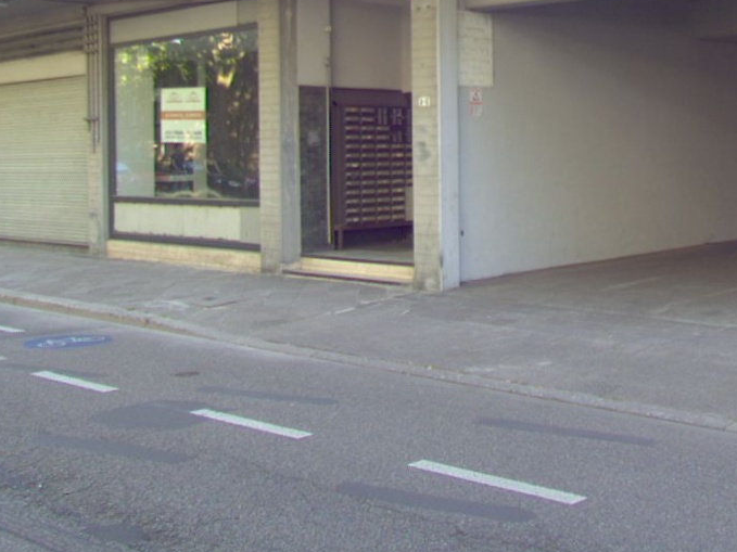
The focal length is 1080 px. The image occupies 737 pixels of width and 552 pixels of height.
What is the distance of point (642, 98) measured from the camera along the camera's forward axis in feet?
44.2

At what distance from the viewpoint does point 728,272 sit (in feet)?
37.9

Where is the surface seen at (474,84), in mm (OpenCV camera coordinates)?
(1131, -1963, 11243)

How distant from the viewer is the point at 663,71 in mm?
13795

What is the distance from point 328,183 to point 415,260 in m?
1.59

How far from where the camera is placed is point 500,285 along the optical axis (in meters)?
11.3

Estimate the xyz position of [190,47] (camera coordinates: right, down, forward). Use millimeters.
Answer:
(-2419, -3049, 14753)

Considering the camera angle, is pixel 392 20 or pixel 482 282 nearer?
pixel 482 282

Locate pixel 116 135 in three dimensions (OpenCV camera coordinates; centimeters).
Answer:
(-358, -197, 1568)

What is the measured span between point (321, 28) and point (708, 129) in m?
5.68

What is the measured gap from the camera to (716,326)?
28.3ft

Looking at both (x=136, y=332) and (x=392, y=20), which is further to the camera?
(x=392, y=20)

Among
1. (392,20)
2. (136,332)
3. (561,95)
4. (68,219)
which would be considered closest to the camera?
(136,332)

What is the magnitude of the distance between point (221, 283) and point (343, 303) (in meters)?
2.27

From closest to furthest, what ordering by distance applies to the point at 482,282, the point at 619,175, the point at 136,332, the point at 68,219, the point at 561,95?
the point at 136,332 → the point at 482,282 → the point at 561,95 → the point at 619,175 → the point at 68,219

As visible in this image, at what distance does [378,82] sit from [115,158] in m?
4.15

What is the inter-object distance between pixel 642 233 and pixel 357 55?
4.24 meters

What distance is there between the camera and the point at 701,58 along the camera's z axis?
569 inches

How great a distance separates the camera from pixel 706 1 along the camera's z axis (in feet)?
45.9

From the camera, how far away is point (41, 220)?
56.3 ft

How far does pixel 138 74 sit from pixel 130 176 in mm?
1443

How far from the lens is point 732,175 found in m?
15.2
